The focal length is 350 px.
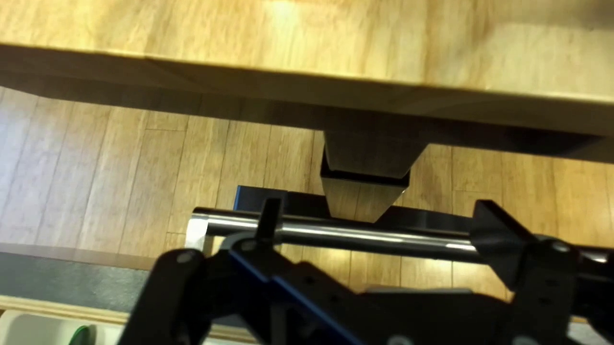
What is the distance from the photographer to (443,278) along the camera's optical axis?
933mm

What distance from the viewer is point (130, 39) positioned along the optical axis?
159 mm

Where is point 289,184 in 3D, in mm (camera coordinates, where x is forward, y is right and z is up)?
(1070, -61, -34)

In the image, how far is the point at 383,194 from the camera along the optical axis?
429mm

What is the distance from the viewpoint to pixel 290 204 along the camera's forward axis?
2.998 feet

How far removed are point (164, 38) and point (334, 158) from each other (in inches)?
8.03

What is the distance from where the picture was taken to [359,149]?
29.6 centimetres

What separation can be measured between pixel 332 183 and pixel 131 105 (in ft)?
0.791

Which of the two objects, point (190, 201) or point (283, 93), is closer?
point (283, 93)

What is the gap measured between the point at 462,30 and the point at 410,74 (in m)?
0.028

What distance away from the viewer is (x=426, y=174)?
98.4 cm

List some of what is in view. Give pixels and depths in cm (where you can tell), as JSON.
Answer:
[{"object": "pale wooden bench", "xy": [287, 38], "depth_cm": 15.1}, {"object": "long horizontal silver bar handle", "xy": [355, 233]}]

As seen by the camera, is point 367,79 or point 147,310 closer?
point 147,310

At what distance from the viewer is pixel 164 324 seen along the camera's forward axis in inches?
3.21

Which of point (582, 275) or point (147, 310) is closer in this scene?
point (147, 310)

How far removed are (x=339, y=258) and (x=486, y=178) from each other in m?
0.460

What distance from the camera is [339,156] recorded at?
0.326 meters

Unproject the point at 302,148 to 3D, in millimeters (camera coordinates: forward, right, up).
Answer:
(1095, -19, 79)
